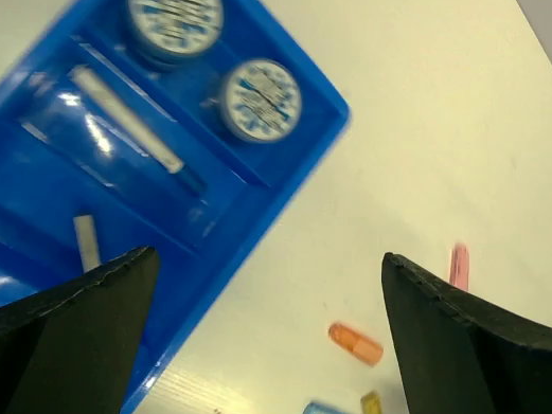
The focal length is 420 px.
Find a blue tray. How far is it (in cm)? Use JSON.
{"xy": [19, 179], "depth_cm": 31.5}
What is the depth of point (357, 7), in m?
0.42
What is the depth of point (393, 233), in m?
0.50
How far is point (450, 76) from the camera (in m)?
0.50
